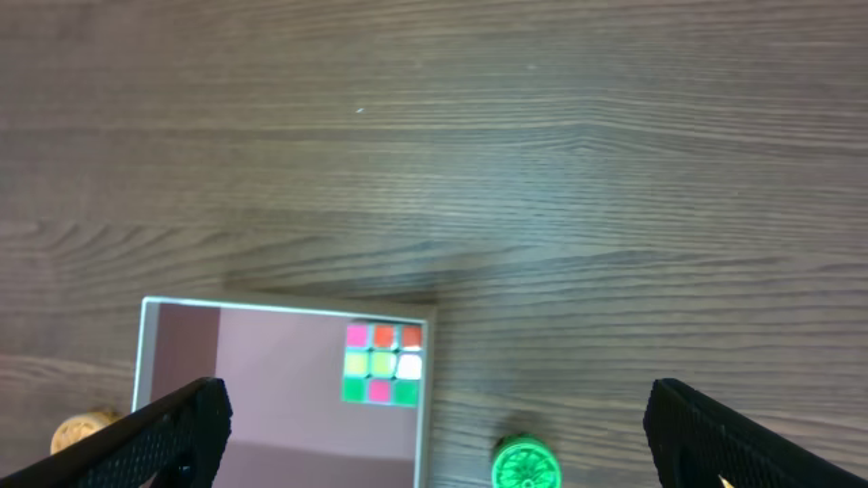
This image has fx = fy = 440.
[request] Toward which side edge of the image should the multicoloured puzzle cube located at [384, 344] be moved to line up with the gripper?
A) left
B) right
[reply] B) right
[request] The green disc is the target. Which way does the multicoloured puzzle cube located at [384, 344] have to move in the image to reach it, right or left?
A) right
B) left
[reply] A) right
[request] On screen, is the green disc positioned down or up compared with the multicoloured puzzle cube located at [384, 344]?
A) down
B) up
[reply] A) down
